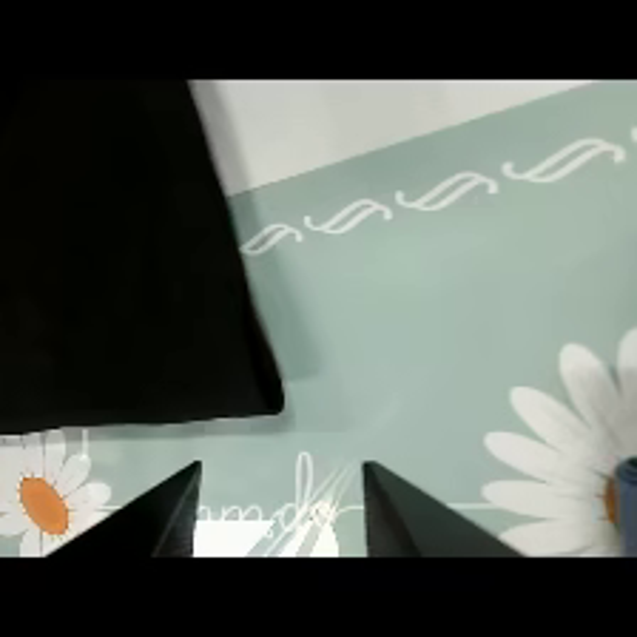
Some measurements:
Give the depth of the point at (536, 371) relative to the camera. approximately 22.6cm
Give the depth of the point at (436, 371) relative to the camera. approximately 24.4cm
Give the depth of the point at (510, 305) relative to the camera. approximately 22.3cm
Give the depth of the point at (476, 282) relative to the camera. approximately 22.6cm
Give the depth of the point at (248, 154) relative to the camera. approximately 25.0cm
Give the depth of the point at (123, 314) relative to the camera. approximately 30.8cm
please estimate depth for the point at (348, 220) approximately 24.0cm
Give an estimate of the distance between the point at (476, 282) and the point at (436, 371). approximately 3.7cm
